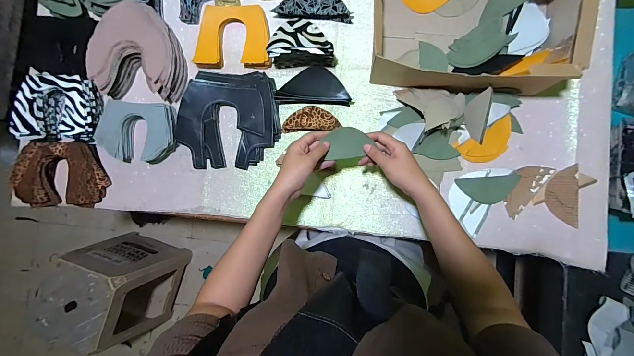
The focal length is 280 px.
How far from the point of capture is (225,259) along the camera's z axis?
397mm

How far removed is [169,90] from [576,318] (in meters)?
0.981

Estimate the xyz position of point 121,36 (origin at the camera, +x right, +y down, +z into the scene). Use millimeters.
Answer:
(-387, -282, 552)

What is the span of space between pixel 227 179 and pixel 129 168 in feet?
0.714

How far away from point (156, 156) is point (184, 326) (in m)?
0.378

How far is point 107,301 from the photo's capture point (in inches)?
35.74

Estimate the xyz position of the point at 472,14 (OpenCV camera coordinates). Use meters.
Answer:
(0.303, -0.319, 0.541)

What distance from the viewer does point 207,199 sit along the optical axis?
582 mm

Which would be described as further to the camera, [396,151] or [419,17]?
[419,17]

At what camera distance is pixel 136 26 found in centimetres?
54.4

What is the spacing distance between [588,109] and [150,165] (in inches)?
33.79

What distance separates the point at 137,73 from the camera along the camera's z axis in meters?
0.604

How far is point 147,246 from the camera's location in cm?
118.6

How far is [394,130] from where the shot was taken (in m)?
0.538

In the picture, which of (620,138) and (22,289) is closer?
(620,138)

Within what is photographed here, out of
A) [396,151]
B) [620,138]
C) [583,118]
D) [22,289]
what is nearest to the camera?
[396,151]

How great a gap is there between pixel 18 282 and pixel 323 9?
186.5 cm

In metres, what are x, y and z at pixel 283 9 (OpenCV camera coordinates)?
(-0.068, -0.341, 0.562)

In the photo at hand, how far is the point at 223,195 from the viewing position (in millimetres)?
579

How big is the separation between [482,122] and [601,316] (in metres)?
0.496

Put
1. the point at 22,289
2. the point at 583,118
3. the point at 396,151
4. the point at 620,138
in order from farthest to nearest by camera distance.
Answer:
the point at 22,289, the point at 620,138, the point at 583,118, the point at 396,151

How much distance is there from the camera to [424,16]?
1.822ft

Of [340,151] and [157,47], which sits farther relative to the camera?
[157,47]
